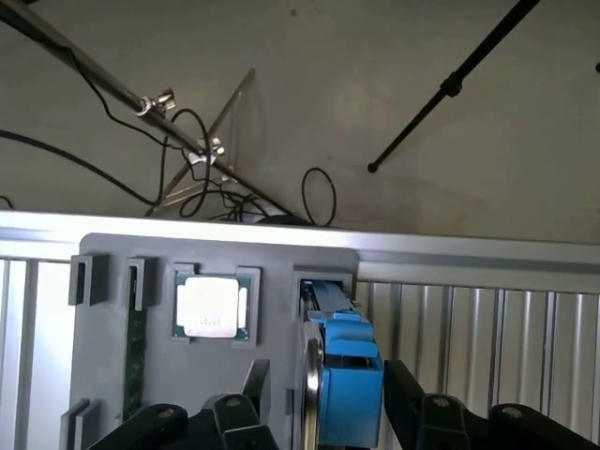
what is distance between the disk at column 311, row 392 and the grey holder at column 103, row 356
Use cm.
21 centimeters.
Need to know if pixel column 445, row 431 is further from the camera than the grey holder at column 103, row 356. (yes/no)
No.
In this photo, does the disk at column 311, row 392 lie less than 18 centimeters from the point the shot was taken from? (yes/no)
Yes.
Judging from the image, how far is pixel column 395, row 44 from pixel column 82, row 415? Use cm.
120 centimeters.
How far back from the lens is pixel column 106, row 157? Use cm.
110 centimeters.
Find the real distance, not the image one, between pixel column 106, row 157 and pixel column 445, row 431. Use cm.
121 centimeters.
